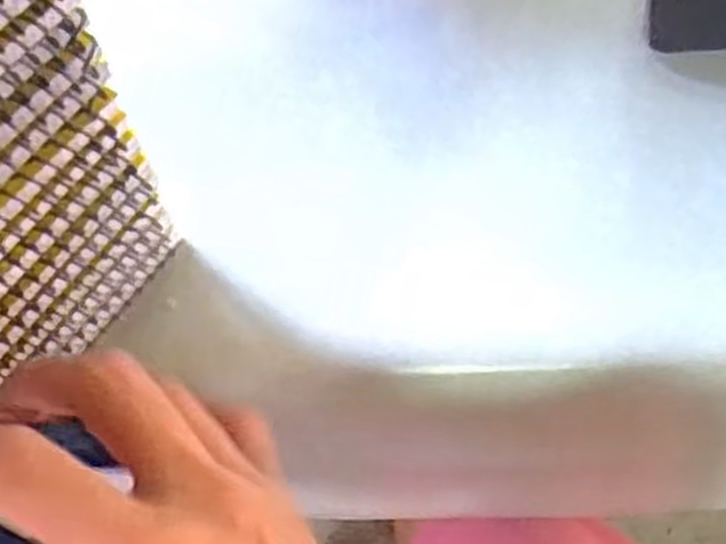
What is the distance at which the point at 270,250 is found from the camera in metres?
0.34

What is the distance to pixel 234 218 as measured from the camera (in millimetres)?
349

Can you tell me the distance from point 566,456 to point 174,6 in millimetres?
250

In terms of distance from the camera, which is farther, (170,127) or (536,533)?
(536,533)

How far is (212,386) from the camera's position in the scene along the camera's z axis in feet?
1.06

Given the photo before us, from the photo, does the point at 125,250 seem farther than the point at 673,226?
No

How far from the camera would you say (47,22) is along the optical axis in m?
0.22

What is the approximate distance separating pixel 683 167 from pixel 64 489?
0.27 meters

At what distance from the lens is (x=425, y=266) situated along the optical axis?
0.34 m

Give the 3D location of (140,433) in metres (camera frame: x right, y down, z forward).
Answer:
(-0.053, 0.039, 0.216)

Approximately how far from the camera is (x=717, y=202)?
35.7 cm

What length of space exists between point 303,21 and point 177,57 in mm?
56

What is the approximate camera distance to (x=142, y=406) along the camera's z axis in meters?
0.22

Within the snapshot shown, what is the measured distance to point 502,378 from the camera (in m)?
0.32

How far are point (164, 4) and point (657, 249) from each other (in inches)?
8.71

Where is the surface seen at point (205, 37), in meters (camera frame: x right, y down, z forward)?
(-0.064, -0.095, 0.381)

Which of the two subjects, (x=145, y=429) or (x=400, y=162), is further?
(x=400, y=162)

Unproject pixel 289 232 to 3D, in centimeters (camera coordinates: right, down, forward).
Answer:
(-2.8, -1.5, 34.9)

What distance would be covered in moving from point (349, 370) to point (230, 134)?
109mm

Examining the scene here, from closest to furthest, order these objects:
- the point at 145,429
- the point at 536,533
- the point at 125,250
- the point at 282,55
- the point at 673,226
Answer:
the point at 145,429, the point at 125,250, the point at 673,226, the point at 282,55, the point at 536,533

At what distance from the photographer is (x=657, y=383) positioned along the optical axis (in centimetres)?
33.3

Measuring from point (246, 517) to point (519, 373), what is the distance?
0.14 m

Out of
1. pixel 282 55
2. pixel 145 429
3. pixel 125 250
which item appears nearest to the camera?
pixel 145 429
